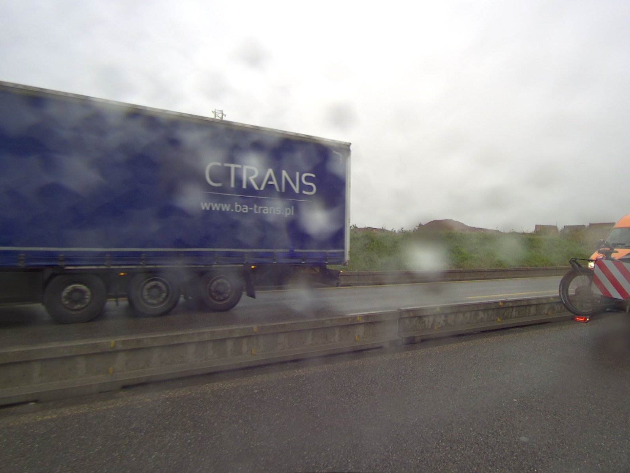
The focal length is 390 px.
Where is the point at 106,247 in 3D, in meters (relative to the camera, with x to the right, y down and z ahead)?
(-3.89, 0.20, 7.51)

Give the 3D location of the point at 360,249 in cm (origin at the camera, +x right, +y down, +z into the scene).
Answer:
(119, 33, 1010)

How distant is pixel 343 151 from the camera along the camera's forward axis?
32.2 feet

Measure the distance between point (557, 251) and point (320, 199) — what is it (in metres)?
5.39

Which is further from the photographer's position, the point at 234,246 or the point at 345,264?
the point at 345,264

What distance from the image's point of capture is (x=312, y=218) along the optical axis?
30.7 feet

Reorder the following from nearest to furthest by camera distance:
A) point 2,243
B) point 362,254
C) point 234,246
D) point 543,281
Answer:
point 543,281 → point 2,243 → point 234,246 → point 362,254

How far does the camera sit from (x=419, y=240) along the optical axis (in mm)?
26672

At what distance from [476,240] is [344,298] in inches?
892

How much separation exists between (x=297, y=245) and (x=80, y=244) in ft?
14.2

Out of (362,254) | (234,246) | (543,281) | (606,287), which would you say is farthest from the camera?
(362,254)

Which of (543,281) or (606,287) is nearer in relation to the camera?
(606,287)

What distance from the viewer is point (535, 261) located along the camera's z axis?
5557 mm

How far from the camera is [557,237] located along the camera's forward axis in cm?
538

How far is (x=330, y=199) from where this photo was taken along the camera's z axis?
377 inches

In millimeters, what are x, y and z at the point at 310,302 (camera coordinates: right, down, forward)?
(-104, 1511, 9195)

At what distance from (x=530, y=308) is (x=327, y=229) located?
503cm

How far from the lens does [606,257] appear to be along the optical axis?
5.10 m

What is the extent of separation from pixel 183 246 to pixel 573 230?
22.8ft

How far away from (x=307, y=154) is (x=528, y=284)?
5.65 m

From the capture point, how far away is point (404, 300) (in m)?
9.90

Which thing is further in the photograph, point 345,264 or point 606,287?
point 345,264

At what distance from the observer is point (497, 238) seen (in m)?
30.5
